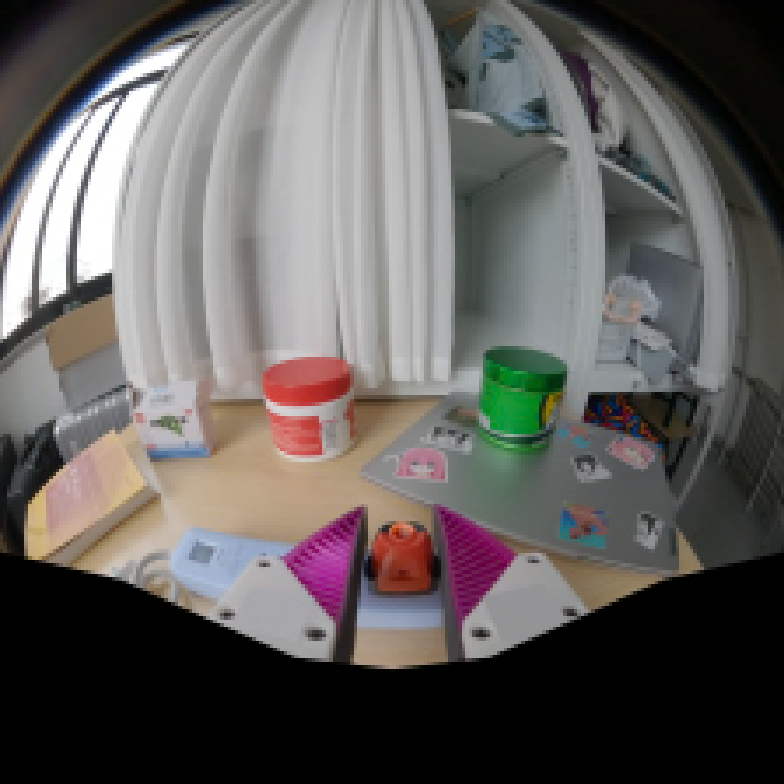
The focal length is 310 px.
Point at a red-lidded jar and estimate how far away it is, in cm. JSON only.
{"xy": [313, 397], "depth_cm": 28.0}
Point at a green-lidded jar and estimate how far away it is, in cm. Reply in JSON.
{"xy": [519, 386], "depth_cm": 26.7}
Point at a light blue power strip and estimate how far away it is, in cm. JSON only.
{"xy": [204, 561], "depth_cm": 14.8}
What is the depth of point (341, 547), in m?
0.110
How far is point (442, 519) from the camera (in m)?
0.135
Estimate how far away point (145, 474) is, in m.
0.261
